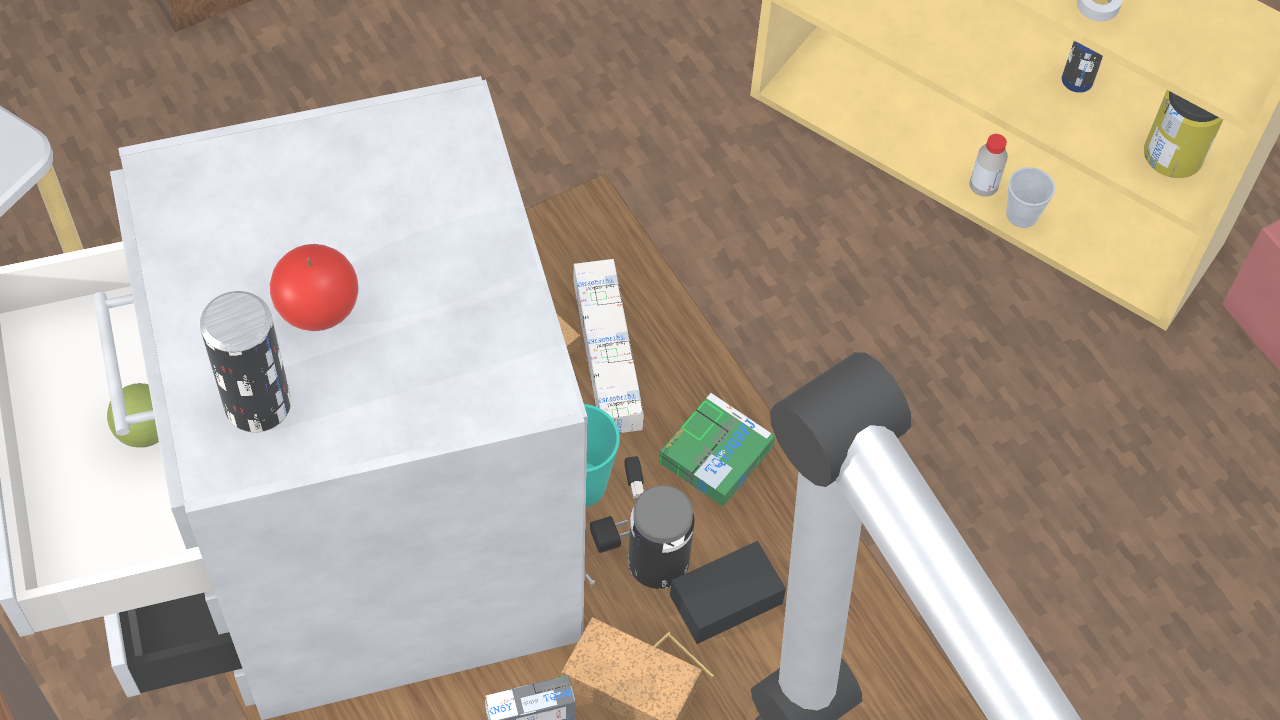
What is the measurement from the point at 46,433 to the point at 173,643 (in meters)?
0.239

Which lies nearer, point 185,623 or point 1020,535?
point 185,623

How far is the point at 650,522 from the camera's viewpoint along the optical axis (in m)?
1.959

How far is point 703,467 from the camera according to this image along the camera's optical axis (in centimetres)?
209.6

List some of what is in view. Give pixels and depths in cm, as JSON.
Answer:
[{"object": "plug", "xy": [634, 475], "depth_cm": 210.7}, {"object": "charger", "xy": [607, 533], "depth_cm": 206.2}]

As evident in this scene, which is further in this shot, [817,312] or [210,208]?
[817,312]

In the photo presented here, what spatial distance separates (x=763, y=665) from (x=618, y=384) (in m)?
0.333

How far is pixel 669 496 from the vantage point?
1.974 meters

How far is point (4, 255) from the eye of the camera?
316.3 centimetres

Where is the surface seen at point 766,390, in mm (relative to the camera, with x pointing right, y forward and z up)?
(192, 3084, -46)

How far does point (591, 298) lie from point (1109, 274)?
4.203 ft

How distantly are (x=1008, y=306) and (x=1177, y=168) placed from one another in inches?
14.10

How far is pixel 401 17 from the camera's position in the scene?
11.246 feet

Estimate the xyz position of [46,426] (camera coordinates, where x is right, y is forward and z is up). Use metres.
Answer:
(-0.529, 1.812, -0.059)

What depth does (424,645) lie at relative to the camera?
6.319 feet

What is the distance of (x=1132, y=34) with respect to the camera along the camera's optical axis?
279.6 cm

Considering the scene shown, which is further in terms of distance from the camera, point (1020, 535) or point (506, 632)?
point (1020, 535)

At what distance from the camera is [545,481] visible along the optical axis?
170.2cm
